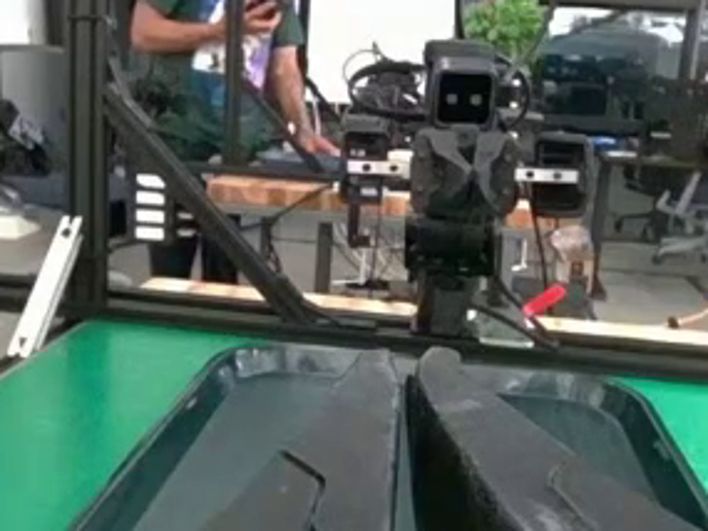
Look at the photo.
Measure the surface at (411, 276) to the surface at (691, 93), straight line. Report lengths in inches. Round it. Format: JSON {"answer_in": 153}
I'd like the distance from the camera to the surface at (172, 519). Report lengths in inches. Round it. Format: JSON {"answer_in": 18}
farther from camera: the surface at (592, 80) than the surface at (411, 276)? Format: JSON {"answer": true}
